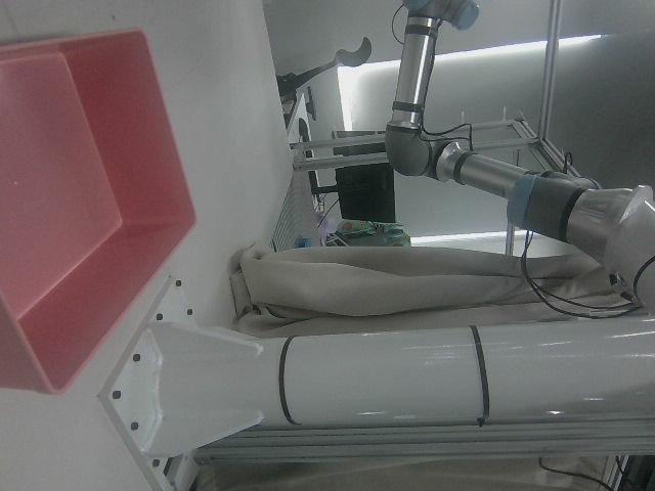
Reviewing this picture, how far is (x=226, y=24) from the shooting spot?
45.15 inches

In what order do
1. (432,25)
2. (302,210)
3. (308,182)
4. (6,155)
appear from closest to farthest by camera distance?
(6,155)
(432,25)
(302,210)
(308,182)

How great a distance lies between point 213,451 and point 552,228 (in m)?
0.76

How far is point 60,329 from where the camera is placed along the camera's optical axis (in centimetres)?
42.7

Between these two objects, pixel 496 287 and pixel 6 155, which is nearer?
pixel 6 155

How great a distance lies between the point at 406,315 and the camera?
3.357 ft

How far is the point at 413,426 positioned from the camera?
2.399 feet

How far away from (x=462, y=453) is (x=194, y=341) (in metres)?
0.44

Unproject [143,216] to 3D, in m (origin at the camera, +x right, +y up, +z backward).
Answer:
(-0.247, 0.036, -0.626)

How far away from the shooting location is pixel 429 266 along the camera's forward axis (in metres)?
1.07

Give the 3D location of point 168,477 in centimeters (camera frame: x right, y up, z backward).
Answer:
(-23.4, -33.9, -68.4)

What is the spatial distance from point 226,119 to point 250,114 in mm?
209

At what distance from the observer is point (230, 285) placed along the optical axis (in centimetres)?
102.3

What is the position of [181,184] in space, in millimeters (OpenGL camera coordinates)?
(-189, 75, -602)

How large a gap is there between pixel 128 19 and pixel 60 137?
27.1cm

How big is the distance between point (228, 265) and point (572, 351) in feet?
2.25

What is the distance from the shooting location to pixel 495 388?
593 mm

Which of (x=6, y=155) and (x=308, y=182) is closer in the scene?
(x=6, y=155)

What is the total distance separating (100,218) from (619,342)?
2.181 ft

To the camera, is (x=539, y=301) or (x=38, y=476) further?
(x=539, y=301)

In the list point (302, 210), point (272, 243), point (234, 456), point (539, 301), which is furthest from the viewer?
point (302, 210)

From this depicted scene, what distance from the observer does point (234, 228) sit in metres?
1.09

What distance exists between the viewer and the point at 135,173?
1.958 feet
